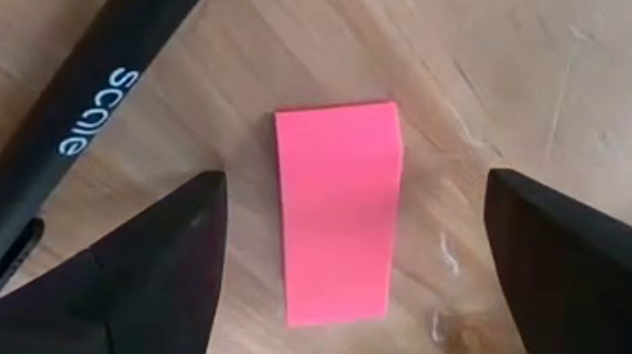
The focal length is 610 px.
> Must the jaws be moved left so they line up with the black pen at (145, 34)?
yes
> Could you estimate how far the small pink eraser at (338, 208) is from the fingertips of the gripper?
0.8 cm
